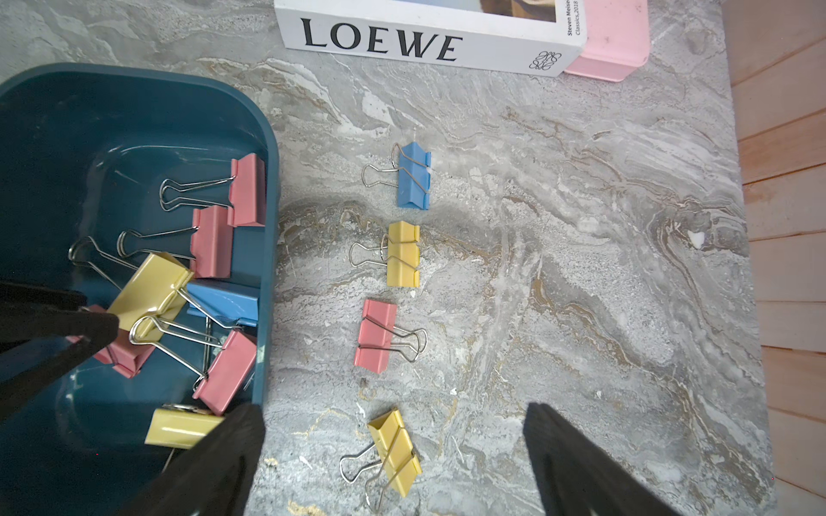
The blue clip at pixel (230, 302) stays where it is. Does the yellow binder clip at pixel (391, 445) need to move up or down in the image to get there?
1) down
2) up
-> 2
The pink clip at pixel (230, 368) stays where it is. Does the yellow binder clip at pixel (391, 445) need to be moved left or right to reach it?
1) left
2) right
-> 1
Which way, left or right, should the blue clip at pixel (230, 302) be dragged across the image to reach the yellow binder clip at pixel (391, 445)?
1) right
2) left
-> 1
